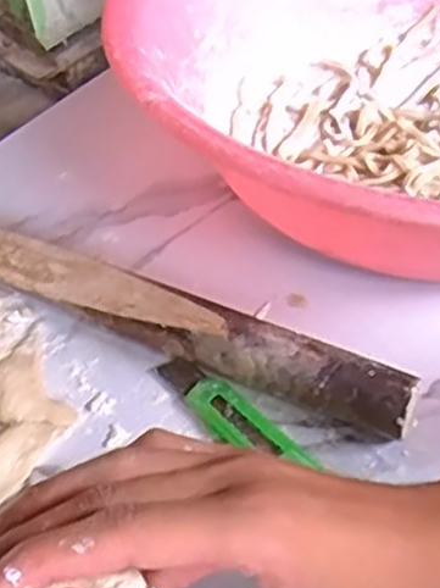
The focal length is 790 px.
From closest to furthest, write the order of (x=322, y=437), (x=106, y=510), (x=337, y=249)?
(x=106, y=510) < (x=322, y=437) < (x=337, y=249)

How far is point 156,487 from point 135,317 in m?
0.207

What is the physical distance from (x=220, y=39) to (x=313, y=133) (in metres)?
0.103

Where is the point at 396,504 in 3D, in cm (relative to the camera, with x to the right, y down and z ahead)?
(6.2, 7.3, 27.8)

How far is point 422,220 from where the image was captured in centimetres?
35.3

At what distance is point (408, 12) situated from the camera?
0.658 m

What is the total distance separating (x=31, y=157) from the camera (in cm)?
59.2

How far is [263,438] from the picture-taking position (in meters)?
0.422

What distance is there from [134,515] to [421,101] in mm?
441

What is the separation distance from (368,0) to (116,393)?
0.414m

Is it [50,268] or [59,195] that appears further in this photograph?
[59,195]

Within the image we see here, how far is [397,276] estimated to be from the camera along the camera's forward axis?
0.470 m

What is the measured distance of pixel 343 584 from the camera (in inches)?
9.81

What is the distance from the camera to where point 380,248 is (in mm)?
454

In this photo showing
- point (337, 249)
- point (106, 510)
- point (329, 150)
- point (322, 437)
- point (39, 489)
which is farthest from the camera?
point (329, 150)

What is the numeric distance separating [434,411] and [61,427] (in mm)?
204

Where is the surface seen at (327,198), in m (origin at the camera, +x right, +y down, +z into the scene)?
(0.049, -0.044, 0.366)

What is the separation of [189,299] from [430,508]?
20.8 cm

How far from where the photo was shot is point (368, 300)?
0.476 m

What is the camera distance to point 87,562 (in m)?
0.228

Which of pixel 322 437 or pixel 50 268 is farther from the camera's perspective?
pixel 50 268

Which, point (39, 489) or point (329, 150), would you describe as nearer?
point (39, 489)

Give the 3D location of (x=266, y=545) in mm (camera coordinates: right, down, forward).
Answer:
(14, 76, 240)
